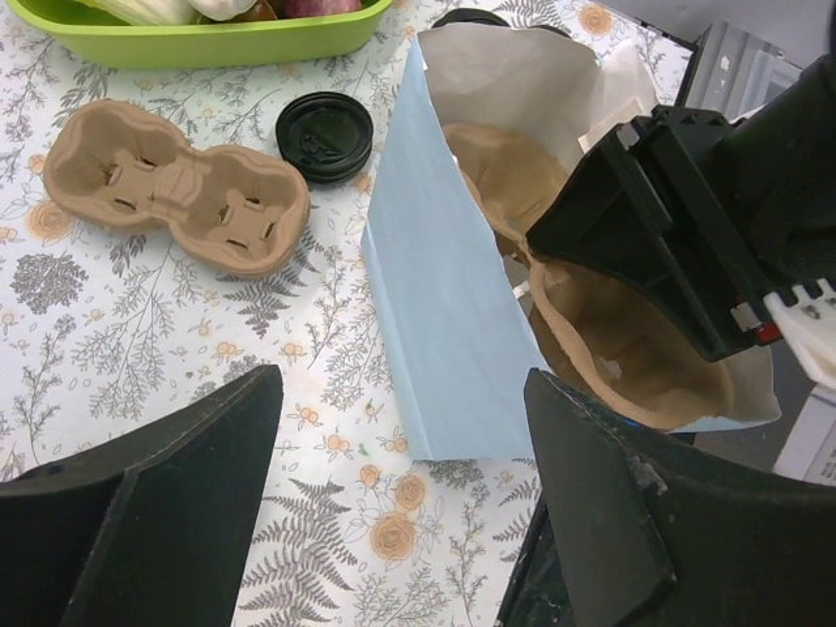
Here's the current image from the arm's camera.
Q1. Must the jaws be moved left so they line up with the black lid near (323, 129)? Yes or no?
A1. yes

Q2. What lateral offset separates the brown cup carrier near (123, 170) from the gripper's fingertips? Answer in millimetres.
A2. left 262

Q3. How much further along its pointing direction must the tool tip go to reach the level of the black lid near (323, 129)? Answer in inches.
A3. 14.9

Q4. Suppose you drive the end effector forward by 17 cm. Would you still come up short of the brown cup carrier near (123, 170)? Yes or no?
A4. yes

